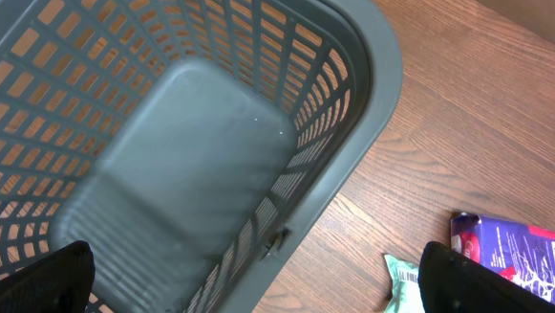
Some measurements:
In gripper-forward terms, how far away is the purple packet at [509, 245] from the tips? 21.9 cm
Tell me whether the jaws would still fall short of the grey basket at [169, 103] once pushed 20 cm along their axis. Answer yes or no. yes
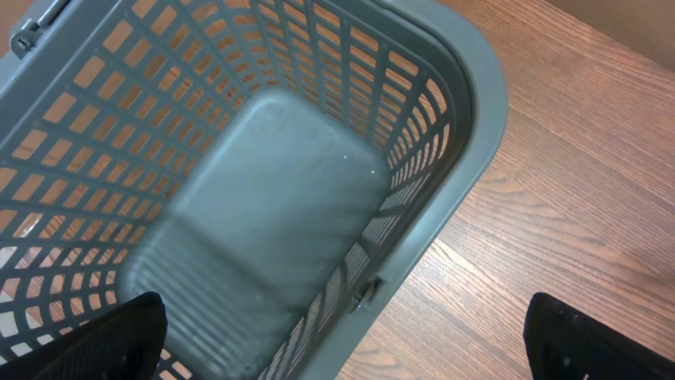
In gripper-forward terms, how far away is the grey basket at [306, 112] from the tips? 40.1 cm
